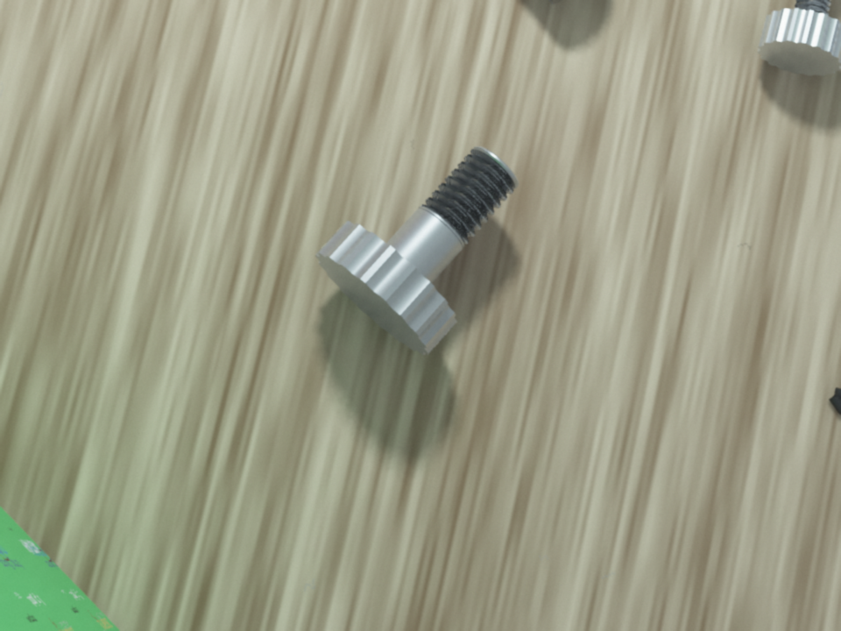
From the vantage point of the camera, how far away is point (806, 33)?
535 mm

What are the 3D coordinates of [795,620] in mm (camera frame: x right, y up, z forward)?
(124, -101, 533)

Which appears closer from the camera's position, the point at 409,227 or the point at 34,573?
the point at 34,573

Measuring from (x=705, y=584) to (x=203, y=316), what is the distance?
188 millimetres

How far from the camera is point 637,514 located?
1.753ft

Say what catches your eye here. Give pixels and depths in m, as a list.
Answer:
- bolt (418, 252): 0.507 m

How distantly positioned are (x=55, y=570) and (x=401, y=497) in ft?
0.369

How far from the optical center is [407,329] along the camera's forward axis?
1.650ft

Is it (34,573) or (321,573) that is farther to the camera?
(321,573)

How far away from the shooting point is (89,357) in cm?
52.7

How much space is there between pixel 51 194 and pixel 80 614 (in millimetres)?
146

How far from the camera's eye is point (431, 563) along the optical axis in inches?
20.72

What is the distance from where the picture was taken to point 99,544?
0.518m

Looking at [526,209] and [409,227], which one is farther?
[526,209]

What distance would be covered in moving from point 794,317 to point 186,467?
211 mm

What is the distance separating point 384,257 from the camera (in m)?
0.492

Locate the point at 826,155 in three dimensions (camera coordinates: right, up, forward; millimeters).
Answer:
(141, 55, 559)

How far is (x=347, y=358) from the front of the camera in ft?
1.753
